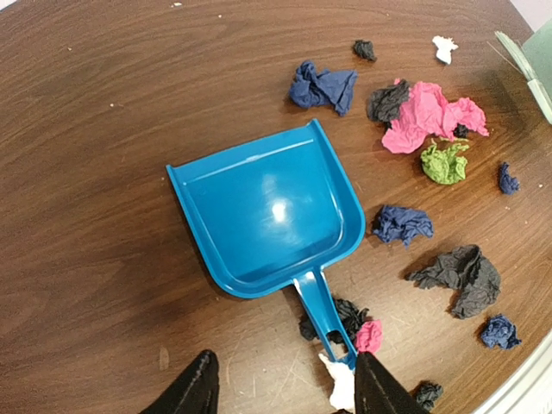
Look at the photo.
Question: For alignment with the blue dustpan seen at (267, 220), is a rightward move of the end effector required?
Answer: no

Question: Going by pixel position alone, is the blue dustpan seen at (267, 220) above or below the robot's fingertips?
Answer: above

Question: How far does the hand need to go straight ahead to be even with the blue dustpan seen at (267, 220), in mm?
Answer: 131mm

